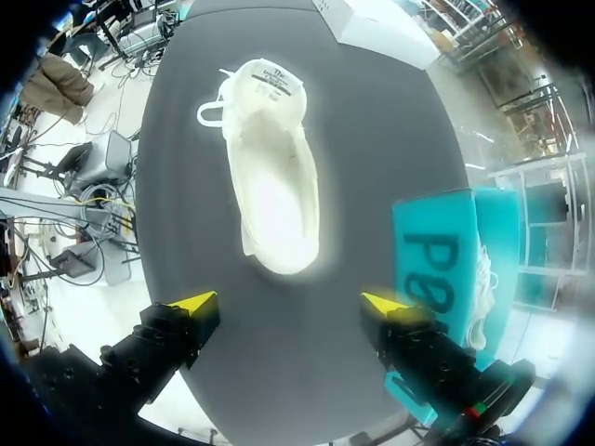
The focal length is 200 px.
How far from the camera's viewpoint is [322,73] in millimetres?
282

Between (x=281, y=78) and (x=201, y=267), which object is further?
(x=201, y=267)

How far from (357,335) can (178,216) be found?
13.28 inches

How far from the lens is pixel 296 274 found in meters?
0.265

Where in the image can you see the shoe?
[274,177]

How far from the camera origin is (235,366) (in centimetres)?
24.6

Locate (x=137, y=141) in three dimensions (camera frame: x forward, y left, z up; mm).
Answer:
(789, 882, 480)

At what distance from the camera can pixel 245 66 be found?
0.101 meters

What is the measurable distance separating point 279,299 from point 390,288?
0.189 metres

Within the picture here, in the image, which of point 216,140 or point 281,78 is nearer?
point 281,78

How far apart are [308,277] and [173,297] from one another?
201 millimetres

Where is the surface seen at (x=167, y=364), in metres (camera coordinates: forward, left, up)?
(0.045, 0.043, -0.049)

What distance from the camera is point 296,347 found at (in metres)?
0.263

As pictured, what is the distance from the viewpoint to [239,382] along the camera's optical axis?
0.246 m

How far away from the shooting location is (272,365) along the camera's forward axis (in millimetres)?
256

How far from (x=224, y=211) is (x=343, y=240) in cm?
17.2

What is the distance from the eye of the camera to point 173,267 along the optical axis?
0.238 metres
